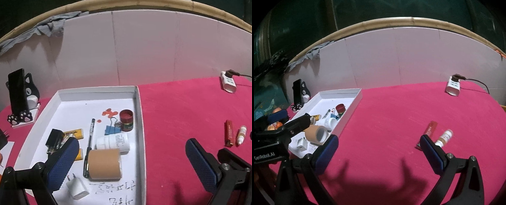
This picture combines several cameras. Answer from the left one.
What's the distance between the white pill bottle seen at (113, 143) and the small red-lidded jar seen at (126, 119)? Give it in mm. That's roughly 60 millimeters.
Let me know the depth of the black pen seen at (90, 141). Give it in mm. The depth is 255 millimeters.
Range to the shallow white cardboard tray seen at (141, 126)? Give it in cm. Looks like 24.2 centimeters.
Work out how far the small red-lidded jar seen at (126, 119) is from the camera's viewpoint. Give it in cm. The depth is 25.3 centimeters.
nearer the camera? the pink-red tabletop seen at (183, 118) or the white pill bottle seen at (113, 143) That would be the white pill bottle.
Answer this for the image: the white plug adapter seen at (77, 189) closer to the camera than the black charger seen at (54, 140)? Yes
